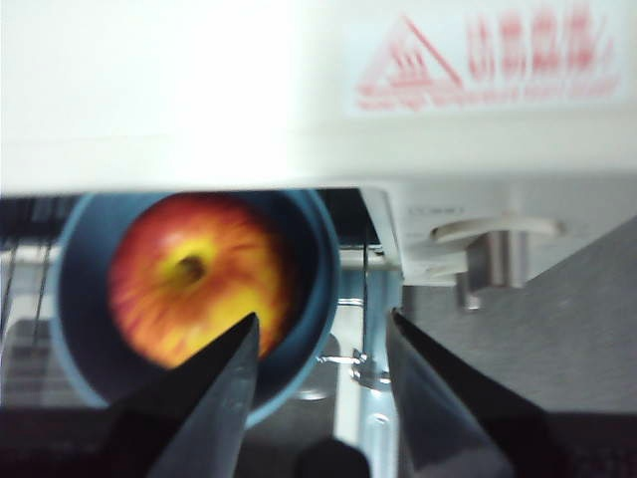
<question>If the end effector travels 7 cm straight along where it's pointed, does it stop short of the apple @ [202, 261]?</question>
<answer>No.</answer>
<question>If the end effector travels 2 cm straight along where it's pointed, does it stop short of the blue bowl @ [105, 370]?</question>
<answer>Yes.</answer>
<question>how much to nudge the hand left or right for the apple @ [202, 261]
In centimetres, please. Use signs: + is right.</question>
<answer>-4.3</answer>
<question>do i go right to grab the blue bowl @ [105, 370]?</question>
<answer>No.</answer>
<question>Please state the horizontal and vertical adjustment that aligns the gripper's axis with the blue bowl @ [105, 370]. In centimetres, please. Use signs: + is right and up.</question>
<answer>[-8.6, -4.0]</answer>
